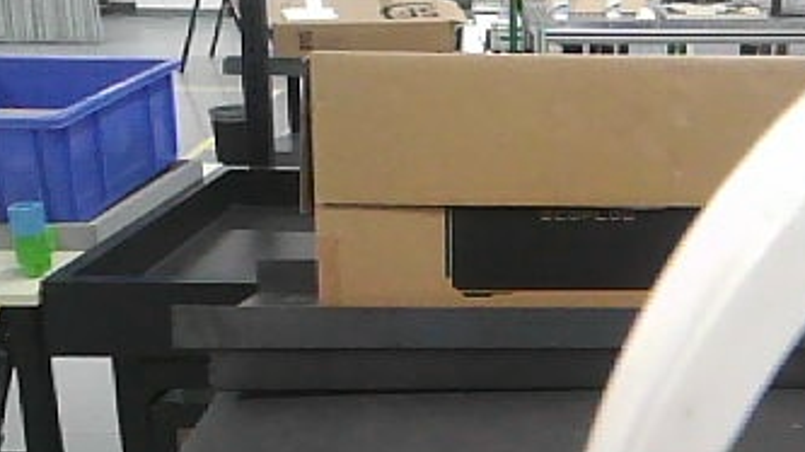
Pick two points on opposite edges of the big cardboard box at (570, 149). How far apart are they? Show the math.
True size ~ 20.4 cm
Edges: (570, 56), (570, 303)
Size in pixels = 303 - 56 = 247 px
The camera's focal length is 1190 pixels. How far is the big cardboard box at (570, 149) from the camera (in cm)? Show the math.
Depth = focal length * true size / size in pixels = 1190 * 20.4 / 247 = 98.3 cm
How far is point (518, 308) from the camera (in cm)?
96.7
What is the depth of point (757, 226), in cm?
8.1
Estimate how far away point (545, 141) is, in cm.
95.8
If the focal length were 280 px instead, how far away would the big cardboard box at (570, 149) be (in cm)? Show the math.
Depth = focal length * true size / size in pixels = 280 * 20.4 / 247 = 23.1 cm
